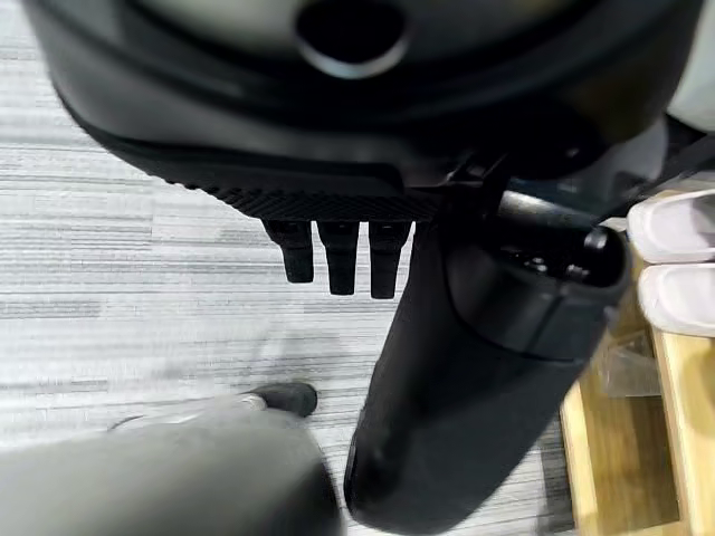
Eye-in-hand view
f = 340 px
> What's the range from the camera to the surface at (x=383, y=469)? Tell me briefly.
It's about 8.5 centimeters away.
> Find which of the surface at (x=687, y=362) and the surface at (x=448, y=466) lies farther from the camera. Tell me briefly.
The surface at (x=687, y=362) is deeper.
> What's the camera depth reading for the surface at (x=47, y=367)? Tell me briefly.
52.8 centimeters or so.
> Depth estimate for the surface at (x=57, y=356), please. Tell me briefly.
About 53.2 centimeters from the camera.
> Please report the distance between the lens and the surface at (x=236, y=507). Tell me briefly.
It's about 8.0 centimeters away.
> Looking at this photo, what's the depth of the surface at (x=28, y=271)? Tell me briefly.
54.4 centimeters from the camera.
> What is the distance between the surface at (x=383, y=469) and the surface at (x=47, y=367), measured point to point? Tell me briefly.
Looks like 68.2 centimeters.
